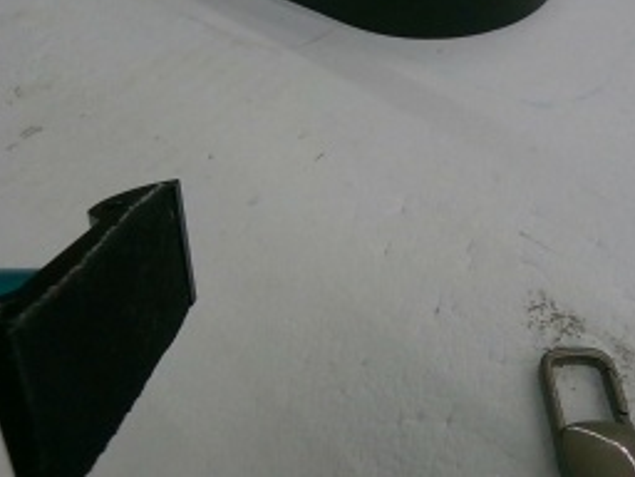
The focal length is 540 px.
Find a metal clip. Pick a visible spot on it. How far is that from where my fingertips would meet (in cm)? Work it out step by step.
Where the fingertips would meet: at (429, 209), depth ≈ 11.2 cm
Metal clip: at (596, 445), depth ≈ 13.7 cm
Ahead = object depth − fingertip depth = 13.7 − 11.2 = 2.5 cm
Right of the fingertips ≈ 4.5 cm
Down from the fingertips ≈ 6.2 cm
Straight-line distance = √(ahead² + right² + down²) = √(2.5² + 4.5² + 6.2²) = 8.1 cm
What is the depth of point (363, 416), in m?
0.15
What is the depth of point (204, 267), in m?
0.18
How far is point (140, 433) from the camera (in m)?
0.15
